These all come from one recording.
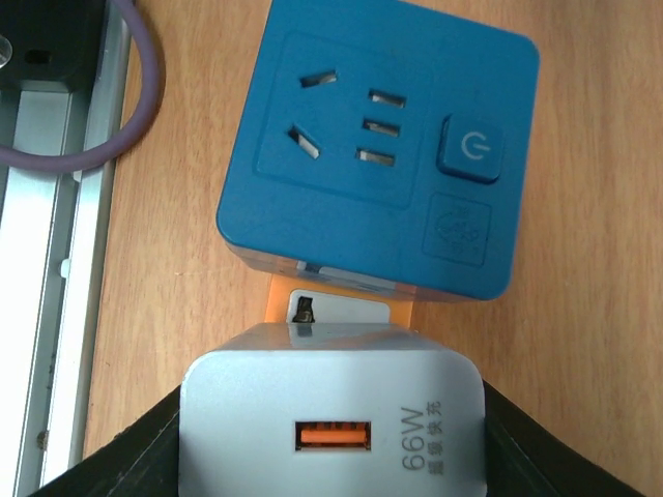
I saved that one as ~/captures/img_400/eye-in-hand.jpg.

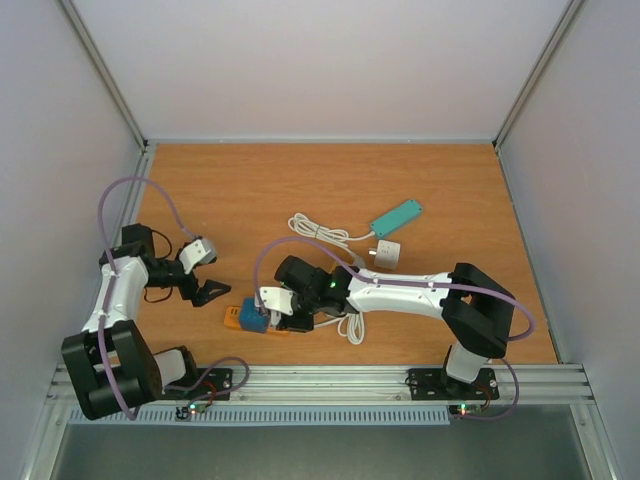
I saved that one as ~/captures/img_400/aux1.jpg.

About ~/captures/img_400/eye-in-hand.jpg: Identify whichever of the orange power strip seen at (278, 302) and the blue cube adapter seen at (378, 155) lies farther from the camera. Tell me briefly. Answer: Farther: the orange power strip
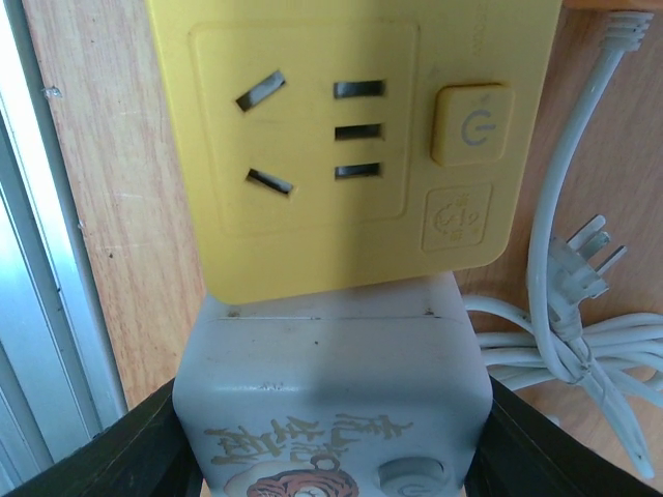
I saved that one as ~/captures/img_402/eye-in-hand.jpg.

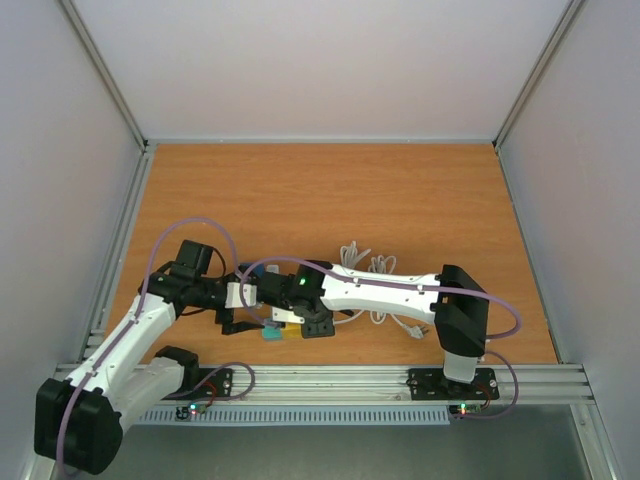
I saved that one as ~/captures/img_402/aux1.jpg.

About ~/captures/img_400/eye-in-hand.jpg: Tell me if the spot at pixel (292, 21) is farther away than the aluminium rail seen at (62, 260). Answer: no
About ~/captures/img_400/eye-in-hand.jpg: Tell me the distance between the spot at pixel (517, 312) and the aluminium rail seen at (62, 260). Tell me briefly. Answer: About 189 millimetres apart.
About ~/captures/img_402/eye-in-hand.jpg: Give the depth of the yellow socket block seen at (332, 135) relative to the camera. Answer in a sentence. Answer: I'd estimate 61 millimetres.
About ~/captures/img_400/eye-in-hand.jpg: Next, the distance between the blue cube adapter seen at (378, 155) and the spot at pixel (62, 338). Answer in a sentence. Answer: I get 150 millimetres.
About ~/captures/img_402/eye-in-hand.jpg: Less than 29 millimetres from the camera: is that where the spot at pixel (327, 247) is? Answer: no
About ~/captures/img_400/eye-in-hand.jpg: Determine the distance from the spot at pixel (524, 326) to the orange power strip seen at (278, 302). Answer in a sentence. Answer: I'd say 104 millimetres.
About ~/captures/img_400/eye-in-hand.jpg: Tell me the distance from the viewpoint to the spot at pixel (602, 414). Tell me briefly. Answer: Roughly 163 millimetres.
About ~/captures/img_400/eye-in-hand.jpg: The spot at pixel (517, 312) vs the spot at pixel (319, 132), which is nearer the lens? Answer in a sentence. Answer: The spot at pixel (319, 132) sits closer.
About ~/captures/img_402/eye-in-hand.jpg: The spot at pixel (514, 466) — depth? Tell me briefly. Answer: Roughly 60 millimetres.
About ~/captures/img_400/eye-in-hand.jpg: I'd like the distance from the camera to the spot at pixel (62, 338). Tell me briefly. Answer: About 160 millimetres from the camera.
